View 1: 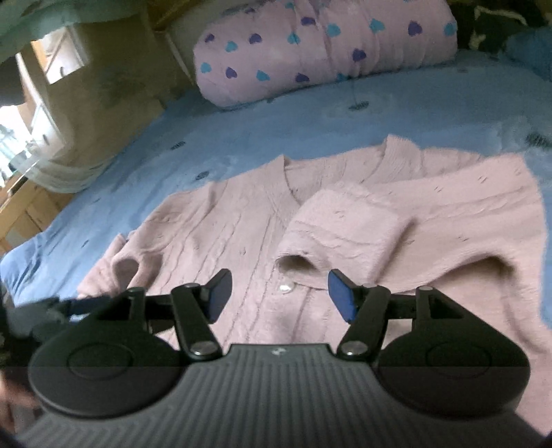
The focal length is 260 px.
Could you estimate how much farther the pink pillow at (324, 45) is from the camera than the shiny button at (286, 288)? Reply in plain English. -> 37 cm behind.
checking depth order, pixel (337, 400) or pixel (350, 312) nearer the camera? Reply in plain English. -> Pixel (337, 400) is closer.
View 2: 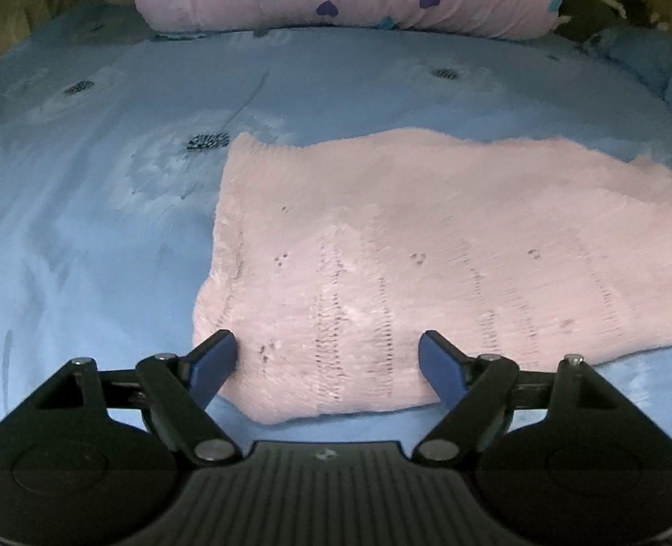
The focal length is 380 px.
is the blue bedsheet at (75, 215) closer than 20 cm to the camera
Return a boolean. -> false
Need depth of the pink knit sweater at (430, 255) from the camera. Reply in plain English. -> Somewhere near 20 cm.
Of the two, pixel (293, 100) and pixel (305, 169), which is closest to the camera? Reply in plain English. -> Pixel (305, 169), it seems.
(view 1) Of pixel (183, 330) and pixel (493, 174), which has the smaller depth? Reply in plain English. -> Pixel (183, 330).
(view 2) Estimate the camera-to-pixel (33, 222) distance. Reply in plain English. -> Roughly 26 cm from the viewpoint.
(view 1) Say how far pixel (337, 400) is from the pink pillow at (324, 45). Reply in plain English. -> It comes to 74 cm.
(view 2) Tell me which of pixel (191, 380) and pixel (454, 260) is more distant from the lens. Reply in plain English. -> Pixel (454, 260) is more distant.
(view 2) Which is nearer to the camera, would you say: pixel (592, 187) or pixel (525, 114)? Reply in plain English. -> Should be pixel (592, 187).
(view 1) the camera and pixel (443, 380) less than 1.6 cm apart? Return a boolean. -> false
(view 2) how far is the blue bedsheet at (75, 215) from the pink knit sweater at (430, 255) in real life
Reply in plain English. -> 28 cm
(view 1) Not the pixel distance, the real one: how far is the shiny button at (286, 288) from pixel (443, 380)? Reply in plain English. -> Just about 18 cm.
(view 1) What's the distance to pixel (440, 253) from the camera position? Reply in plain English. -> It's 18 cm away.
